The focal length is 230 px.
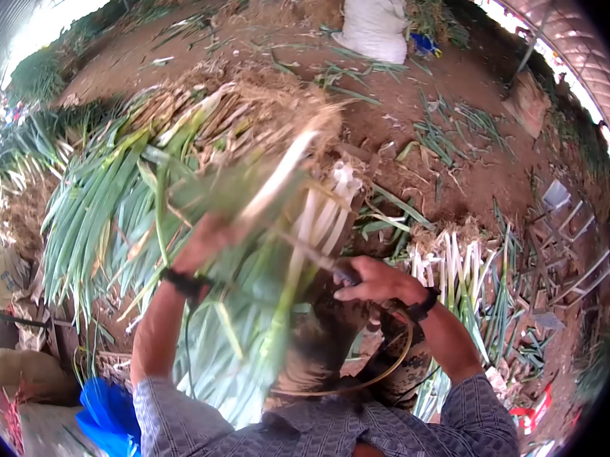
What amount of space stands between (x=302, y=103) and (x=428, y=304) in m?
0.725

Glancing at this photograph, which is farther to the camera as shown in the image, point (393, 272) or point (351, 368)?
point (351, 368)

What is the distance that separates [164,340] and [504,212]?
5.379 ft

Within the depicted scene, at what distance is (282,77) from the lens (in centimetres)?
69.0

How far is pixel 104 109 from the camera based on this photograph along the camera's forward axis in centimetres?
118.4

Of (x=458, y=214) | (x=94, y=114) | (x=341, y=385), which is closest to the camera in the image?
(x=341, y=385)

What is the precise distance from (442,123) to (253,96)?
3.977ft

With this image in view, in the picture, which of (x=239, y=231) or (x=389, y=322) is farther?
(x=389, y=322)

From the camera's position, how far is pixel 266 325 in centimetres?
49.6

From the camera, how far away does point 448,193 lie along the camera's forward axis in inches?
40.88

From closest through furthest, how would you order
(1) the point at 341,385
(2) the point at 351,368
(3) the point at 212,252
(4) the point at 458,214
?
(3) the point at 212,252 → (1) the point at 341,385 → (2) the point at 351,368 → (4) the point at 458,214

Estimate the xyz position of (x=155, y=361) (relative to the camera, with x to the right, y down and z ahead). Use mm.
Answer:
(-223, 209, 260)

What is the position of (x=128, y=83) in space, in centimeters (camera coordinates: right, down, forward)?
(-148.7, -123.7, 127.4)

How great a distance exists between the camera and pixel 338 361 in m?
0.451

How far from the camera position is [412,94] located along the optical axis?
1273 mm

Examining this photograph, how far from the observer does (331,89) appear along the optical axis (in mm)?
1203

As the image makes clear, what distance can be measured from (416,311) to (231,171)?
0.546 m

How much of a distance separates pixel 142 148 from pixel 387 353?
0.828 metres

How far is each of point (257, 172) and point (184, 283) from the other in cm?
31.5

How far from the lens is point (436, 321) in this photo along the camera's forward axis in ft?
1.054

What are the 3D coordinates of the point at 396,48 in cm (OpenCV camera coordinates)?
(70.5, -130.0, 124.4)

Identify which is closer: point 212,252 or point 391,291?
point 391,291

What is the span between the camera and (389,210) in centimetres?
96.5
